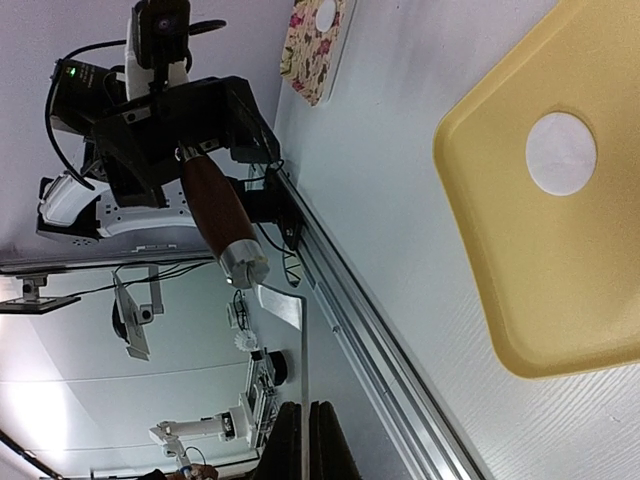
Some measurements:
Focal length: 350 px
Between pixel (123, 377) and pixel (481, 426), the greater distance from the camera belongs to pixel (123, 377).
Pixel (79, 371) has a depth from the camera of 145.2 centimeters.
The estimated depth of pixel (101, 121) from the camera is 18.6 centimeters.
Along the optical axis, pixel (288, 84) lies beyond pixel (132, 147) by 44.4 centimeters.
The distance from the camera to pixel (341, 414) comes out to 48.2 centimeters.
The distance from pixel (481, 426) to pixel (341, 414) is 27.2 centimeters.
The distance from pixel (101, 121) to pixel (79, 371) is 184.7 centimeters.
